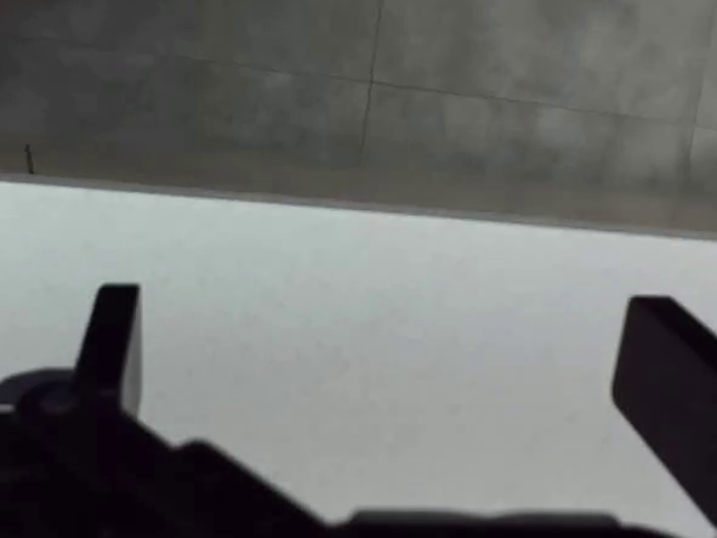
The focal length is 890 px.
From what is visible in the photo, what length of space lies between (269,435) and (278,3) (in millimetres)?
983

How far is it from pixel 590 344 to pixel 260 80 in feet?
2.98

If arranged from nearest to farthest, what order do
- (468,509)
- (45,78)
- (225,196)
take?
(225,196), (468,509), (45,78)

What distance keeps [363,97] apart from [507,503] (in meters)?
0.96

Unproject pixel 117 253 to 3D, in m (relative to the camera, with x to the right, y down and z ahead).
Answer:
(-0.124, -0.008, 0.447)

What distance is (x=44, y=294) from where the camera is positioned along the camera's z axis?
437 mm

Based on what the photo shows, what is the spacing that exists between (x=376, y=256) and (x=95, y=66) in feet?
2.97

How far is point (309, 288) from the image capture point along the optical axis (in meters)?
0.49

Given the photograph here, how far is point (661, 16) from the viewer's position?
1.60m

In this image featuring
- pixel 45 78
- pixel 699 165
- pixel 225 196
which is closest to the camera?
pixel 225 196

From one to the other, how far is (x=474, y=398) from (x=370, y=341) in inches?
3.06

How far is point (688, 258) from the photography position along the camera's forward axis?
57.9 cm

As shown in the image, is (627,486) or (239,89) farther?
(239,89)

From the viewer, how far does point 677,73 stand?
5.348 feet

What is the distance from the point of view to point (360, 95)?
142.6 cm

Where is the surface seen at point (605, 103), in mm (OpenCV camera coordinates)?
(414, -284, 1592)

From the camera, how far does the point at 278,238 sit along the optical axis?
0.48 m

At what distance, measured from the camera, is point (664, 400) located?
0.513 feet

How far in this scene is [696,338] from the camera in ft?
0.49

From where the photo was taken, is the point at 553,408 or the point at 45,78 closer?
the point at 553,408

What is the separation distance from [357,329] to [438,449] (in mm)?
93

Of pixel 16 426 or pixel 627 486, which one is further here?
pixel 627 486

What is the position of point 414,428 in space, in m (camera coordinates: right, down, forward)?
(0.030, 0.092, 0.535)
